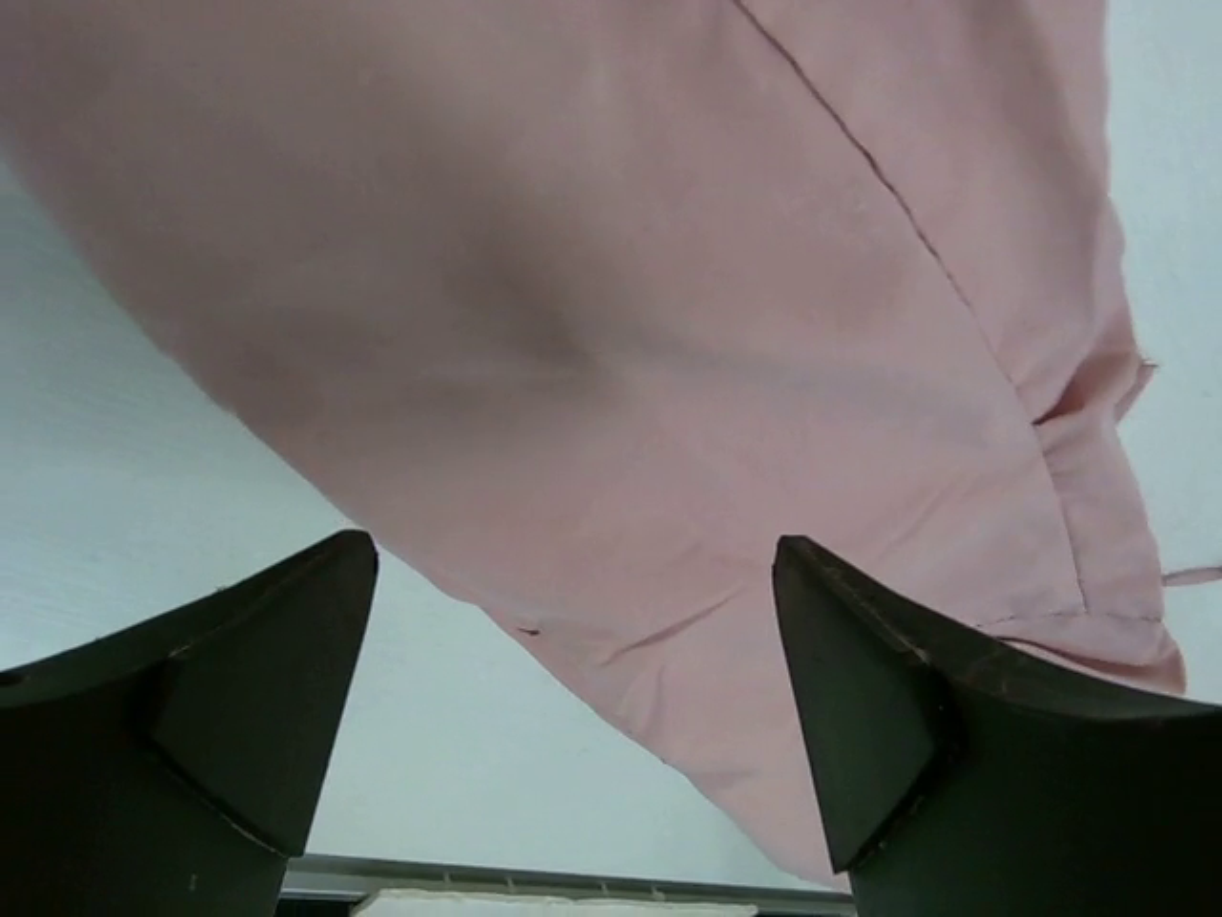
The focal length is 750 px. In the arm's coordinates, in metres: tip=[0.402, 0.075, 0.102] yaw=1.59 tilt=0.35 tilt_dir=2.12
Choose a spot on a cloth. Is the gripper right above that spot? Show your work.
Cloth: pixel (608, 297)
Going straight down, the gripper lands at: (487, 331)
Error right in the image ≈ 0.035 m
Error up in the image ≈ 0.007 m
Image right, in the arm's axes = (cos(yaw), sin(yaw)) = (cos(1.59), sin(1.59)) = (-0.019, 1.000)
Image up, in the arm's axes = (-sin(yaw), cos(yaw)) = (-1.000, -0.019)
Move = error right × image right + error up × image up = 0.035 × (-0.019, 1.000) + 0.007 × (-1.000, -0.019) = (-0.008, 0.035) m
New position = tip + move = (0.402, 0.075) + (-0.008, 0.035) = (0.394, 0.110) m
Distance to move = √((-0.008)² + 0.035²) = 0.036 m
Lined up (within 0.02 m)? 0.036 ≥ 0.02, so no
